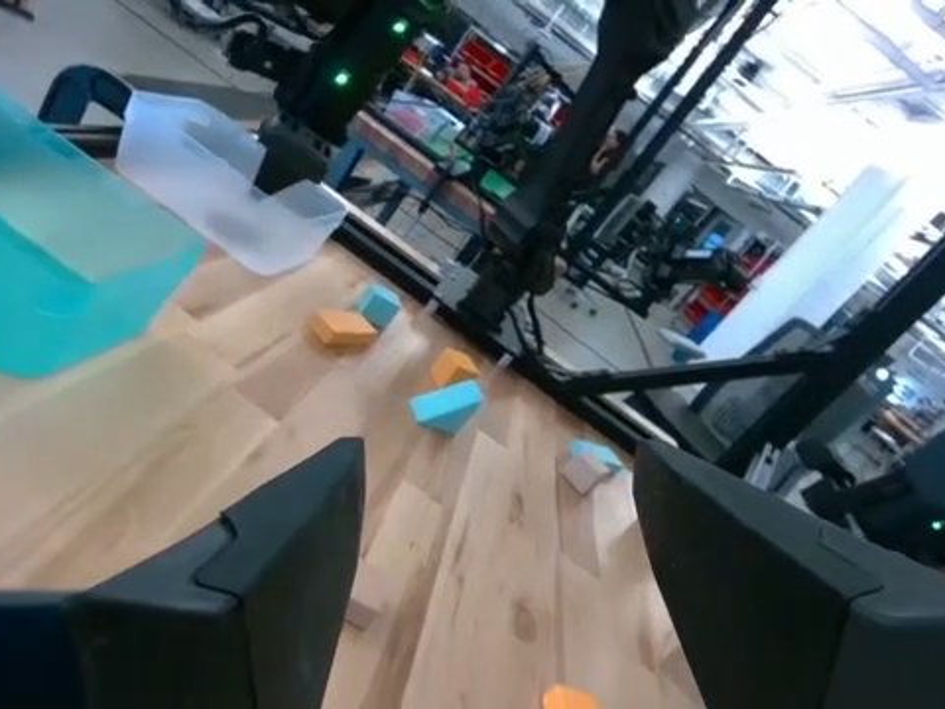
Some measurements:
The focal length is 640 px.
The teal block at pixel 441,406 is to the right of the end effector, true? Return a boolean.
False
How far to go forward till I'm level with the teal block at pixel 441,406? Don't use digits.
Thirty-eight centimetres
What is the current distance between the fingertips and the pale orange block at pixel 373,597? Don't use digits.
Twenty-three centimetres
